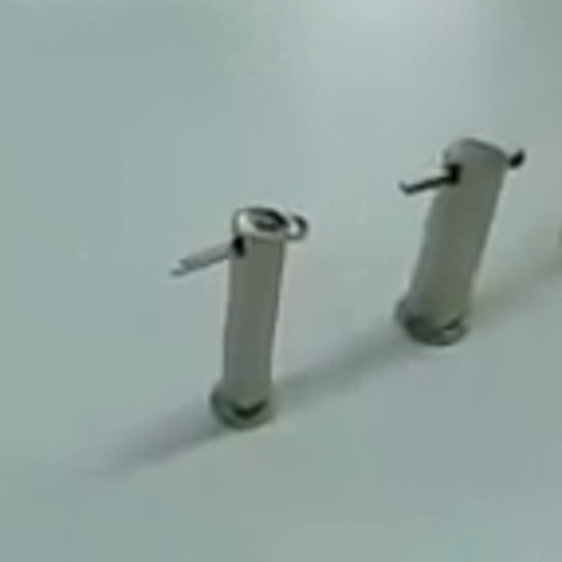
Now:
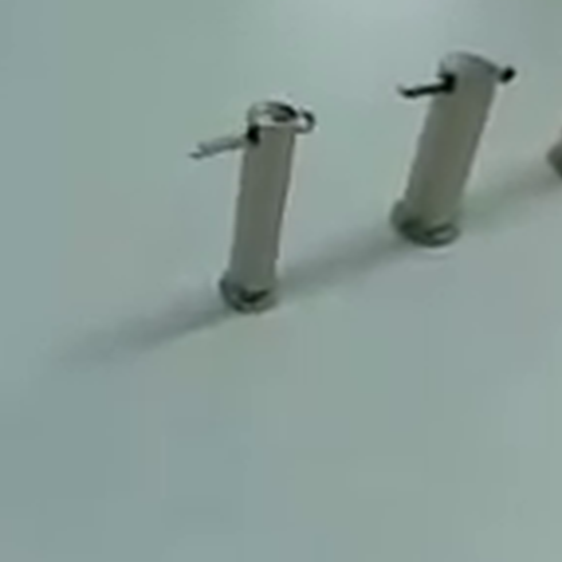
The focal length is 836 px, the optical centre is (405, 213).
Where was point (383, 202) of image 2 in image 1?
[386, 300]
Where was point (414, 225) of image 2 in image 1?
[420, 324]
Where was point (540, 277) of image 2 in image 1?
[553, 370]
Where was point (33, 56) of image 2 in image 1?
[24, 139]
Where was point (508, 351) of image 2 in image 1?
[521, 456]
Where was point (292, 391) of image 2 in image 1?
[293, 508]
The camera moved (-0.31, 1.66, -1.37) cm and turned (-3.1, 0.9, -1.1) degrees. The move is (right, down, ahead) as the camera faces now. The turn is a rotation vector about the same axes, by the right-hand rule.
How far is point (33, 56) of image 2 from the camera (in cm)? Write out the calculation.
In image 1: (24, 139)
Lens distortion: too large to triangulate
Depth by eye ≈ 33.8 cm
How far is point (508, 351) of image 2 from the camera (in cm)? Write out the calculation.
In image 1: (521, 456)
Lens distortion: too large to triangulate
Depth by eye ≈ 25.7 cm
